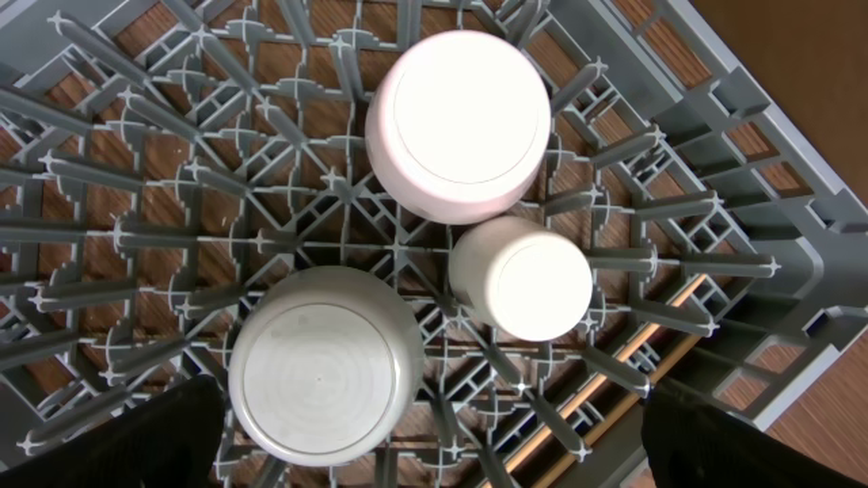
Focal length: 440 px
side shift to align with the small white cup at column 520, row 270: 43mm to the right
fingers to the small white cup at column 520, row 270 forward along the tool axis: 124mm
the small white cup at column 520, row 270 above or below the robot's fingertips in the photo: above
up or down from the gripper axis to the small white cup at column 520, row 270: down
